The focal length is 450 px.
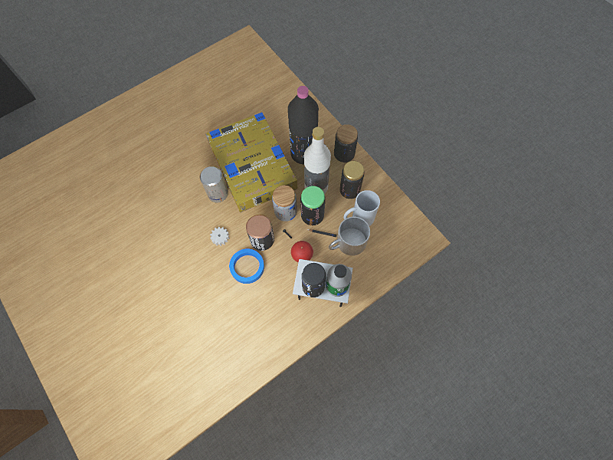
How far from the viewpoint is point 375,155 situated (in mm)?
2342

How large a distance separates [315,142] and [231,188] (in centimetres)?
33.3

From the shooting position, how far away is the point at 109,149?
1.50 m

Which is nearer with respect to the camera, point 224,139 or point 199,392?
point 199,392

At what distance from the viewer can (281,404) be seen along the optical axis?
6.179ft

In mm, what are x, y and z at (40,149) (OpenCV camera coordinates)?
(-889, -270, 1498)

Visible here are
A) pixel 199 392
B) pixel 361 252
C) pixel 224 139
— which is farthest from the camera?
pixel 224 139

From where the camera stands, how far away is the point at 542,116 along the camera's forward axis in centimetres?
242.9

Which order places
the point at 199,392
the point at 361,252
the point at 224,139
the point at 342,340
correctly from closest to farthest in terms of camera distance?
1. the point at 199,392
2. the point at 361,252
3. the point at 224,139
4. the point at 342,340

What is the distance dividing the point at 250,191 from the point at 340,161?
31.8 centimetres

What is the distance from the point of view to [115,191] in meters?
1.44

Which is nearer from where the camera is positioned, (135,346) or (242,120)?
(135,346)

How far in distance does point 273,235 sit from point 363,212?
0.28 meters

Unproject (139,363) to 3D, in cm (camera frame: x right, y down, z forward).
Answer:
(-45.9, 36.6, 123.5)

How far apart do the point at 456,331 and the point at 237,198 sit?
1.21 m

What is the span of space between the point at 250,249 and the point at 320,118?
1.747 ft

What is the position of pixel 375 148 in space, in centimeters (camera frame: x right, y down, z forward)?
(36.1, -42.9, 235.8)

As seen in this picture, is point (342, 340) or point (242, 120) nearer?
point (242, 120)

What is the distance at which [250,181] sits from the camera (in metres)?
1.38

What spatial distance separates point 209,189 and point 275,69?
1.874 ft

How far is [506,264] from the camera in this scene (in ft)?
6.93

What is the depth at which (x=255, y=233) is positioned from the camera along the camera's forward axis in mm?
1261

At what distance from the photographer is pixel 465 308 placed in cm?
203.4
